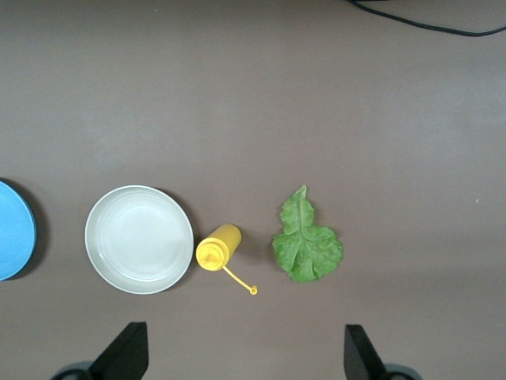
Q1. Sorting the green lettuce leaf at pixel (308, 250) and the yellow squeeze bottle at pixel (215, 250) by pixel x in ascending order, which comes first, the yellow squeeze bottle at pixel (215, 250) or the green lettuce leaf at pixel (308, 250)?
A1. the yellow squeeze bottle

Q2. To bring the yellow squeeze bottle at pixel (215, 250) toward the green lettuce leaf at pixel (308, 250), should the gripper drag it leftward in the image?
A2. no

